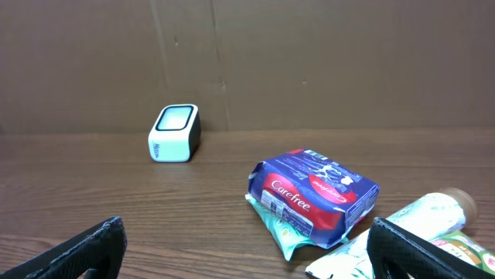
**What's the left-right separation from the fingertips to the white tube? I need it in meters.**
Right by 0.185 m

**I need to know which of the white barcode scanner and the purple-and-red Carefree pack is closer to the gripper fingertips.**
The purple-and-red Carefree pack

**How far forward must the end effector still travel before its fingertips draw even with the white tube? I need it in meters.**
Approx. 0.146 m

